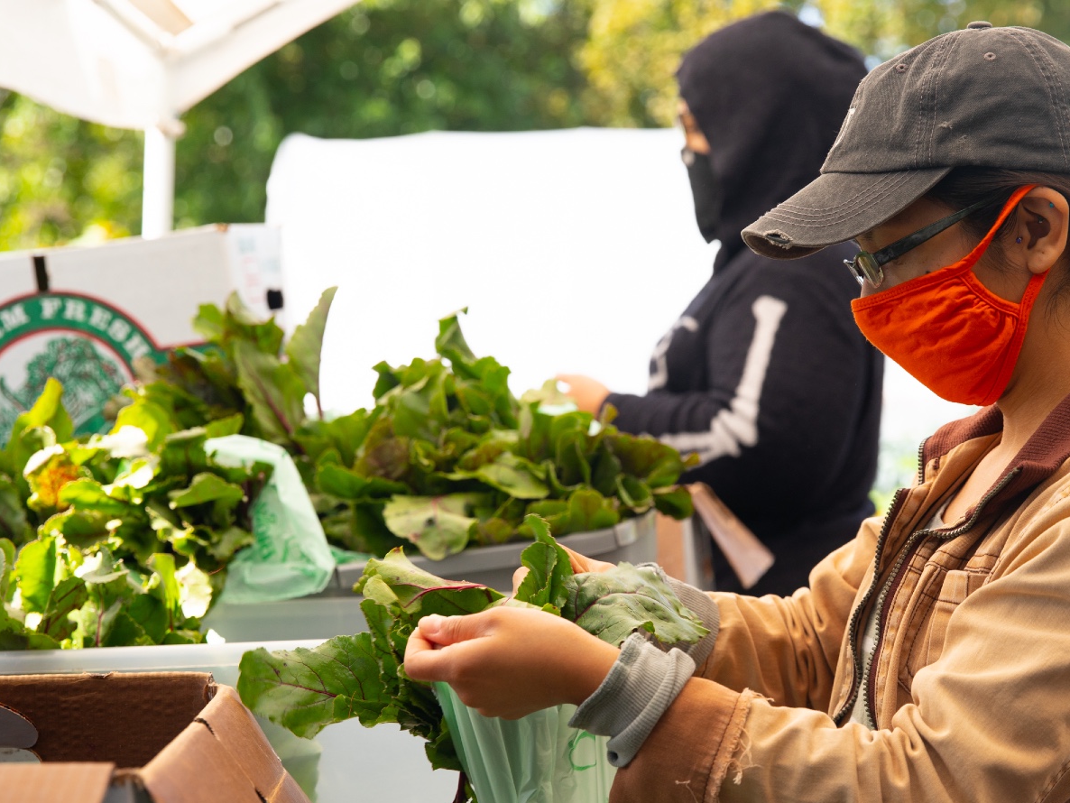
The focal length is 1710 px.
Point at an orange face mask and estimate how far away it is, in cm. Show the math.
Pixel: (951, 327)
Opposite edges: (877, 347), (1036, 297)
Apparent span = sqrt((1036 - 877)**2 + (347 - 297)**2) = 167 px
Real span ~ 11.2 cm
Depth = focal length * real span / apparent span = 1710 * 11.2 / 167 = 114.7 cm
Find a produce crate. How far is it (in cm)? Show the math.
Pixel: (456, 567)
Opposite edges: (213, 630), (657, 530)
Apparent span = sqrt((657 - 213)**2 + (630 - 530)**2) = 455 px
Real span ~ 38.4 cm
Depth = focal length * real span / apparent span = 1710 * 38.4 / 455 = 144.3 cm
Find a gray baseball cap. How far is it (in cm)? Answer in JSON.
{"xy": [951, 133], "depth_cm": 109.8}
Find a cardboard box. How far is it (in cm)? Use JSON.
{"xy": [35, 336], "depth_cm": 176.7}
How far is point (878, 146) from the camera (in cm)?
112.5
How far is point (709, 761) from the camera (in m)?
1.014
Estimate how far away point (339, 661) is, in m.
1.132
